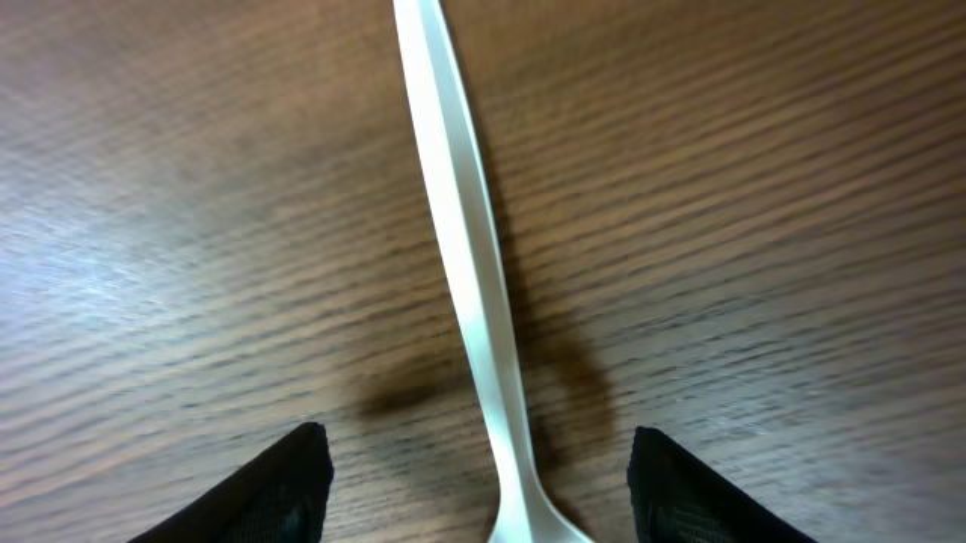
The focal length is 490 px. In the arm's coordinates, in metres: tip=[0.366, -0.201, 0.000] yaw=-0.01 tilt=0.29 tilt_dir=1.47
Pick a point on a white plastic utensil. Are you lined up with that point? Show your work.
White plastic utensil: at (532, 521)
Going straight down, the gripper lands at: (476, 423)
Error right in the image ~ 0.012 m
Error up in the image ~ -0.023 m
Image right, in the arm's axes = (cos(yaw), sin(yaw)) = (cos(-0.01), sin(-0.01)) = (1.000, -0.010)
Image up, in the arm's axes = (-sin(yaw), cos(yaw)) = (0.010, 1.000)
Move = error right * image right + error up * image up = 0.012 * (1.000, -0.010) + (-0.023) * (0.010, 1.000) = (0.012, -0.023) m
Goal = tip + move = (0.366, -0.201) + (0.012, -0.023) = (0.378, -0.224) m
Distance to move = sqrt(0.012**2 + (-0.023)**2) = 0.026 m
Lined up (within 0.02 m)? 0.026 >= 0.02, so no
